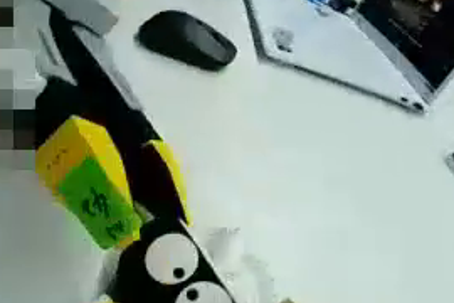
1. Measure longest side of the black mouse seen at <170, 34>. [meters] Roughly is fine.
0.09 m.
